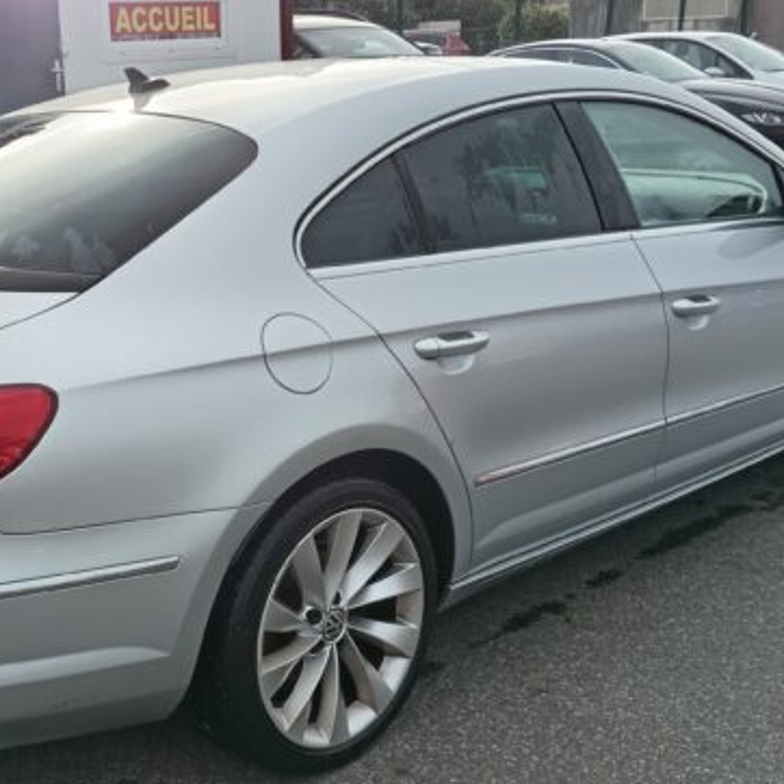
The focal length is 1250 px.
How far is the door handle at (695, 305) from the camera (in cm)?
308.9
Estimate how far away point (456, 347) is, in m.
2.51
